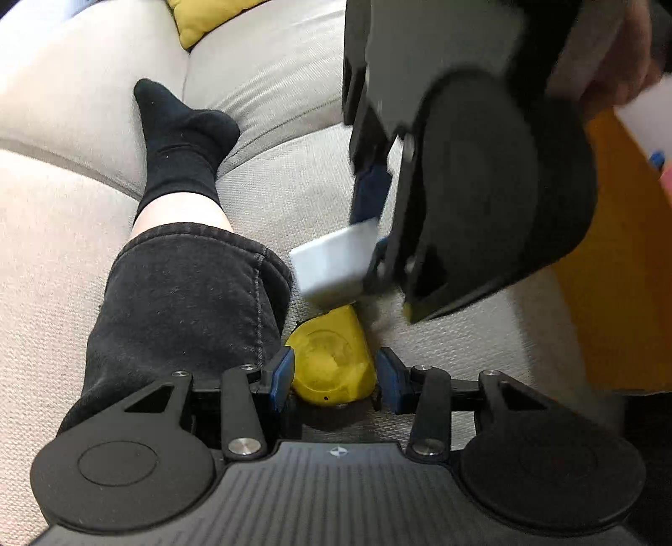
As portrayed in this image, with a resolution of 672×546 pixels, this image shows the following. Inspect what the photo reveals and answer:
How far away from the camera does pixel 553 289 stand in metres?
0.167

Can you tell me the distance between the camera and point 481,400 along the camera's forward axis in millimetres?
89

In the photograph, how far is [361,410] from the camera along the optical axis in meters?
0.170

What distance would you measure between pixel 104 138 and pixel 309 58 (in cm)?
25.4

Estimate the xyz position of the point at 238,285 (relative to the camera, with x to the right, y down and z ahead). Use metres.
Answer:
(-0.052, 0.000, 0.158)

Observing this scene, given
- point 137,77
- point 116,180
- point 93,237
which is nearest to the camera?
point 93,237

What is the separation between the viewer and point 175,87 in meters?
0.379

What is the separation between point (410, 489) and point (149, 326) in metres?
0.124

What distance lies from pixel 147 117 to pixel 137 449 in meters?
0.376

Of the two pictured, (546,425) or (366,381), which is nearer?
(546,425)

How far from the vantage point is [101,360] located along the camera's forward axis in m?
0.104

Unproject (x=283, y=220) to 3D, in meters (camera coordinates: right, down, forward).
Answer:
(-0.043, -0.050, 0.234)

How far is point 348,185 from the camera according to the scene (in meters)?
0.233

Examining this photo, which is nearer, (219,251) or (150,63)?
(219,251)

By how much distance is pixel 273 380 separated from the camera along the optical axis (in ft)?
0.338

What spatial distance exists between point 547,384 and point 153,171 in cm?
35.2

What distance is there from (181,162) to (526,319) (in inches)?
11.58

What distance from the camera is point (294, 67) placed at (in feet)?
1.025

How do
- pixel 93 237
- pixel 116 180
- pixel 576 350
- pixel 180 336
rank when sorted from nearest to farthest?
pixel 180 336 → pixel 576 350 → pixel 93 237 → pixel 116 180

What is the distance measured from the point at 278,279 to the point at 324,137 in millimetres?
146

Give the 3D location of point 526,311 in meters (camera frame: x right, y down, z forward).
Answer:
(0.113, 0.015, 0.168)

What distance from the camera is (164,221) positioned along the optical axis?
17.9cm
